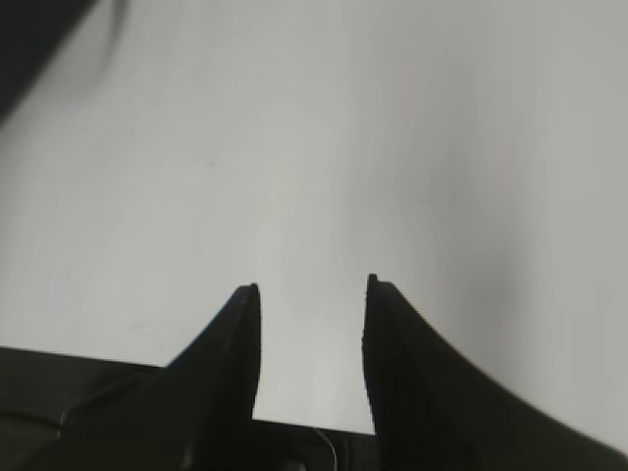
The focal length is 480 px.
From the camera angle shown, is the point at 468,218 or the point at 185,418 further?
the point at 468,218

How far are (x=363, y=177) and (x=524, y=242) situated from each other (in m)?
0.111

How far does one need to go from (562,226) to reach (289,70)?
20.9 cm

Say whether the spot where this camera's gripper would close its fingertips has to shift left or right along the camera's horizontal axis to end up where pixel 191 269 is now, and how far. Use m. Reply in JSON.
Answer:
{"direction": "left", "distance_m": 0.083}

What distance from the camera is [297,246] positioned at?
0.323 meters

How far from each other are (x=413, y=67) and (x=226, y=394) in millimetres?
297

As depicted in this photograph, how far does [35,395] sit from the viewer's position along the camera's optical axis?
0.324 metres

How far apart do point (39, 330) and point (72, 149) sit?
0.127 metres

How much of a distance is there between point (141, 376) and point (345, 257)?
0.510 ft

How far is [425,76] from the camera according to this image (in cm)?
32.9

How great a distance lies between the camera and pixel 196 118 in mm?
340

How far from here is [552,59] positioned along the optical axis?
323mm

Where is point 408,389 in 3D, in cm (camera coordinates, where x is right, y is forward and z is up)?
(1.5, 8.0, -2.8)

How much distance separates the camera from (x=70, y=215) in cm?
34.1

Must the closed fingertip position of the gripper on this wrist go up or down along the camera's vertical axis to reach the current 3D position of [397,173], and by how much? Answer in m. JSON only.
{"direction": "up", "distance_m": 0.055}

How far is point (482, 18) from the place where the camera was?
330 mm

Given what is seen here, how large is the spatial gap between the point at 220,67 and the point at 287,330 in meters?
0.189

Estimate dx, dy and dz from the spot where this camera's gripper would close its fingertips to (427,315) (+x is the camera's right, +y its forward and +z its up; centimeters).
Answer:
(7.2, 18.9, -3.7)

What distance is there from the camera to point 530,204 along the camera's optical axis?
0.313 metres

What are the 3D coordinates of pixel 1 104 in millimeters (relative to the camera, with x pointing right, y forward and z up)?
(-221, 341, 80)

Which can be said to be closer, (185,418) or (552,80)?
(185,418)

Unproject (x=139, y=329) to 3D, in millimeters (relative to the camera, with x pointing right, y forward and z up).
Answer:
(-119, 325, -75)

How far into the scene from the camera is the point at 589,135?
12.40 inches

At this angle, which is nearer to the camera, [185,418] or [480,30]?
[185,418]

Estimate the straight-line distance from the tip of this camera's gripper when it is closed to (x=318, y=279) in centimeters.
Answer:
19.9
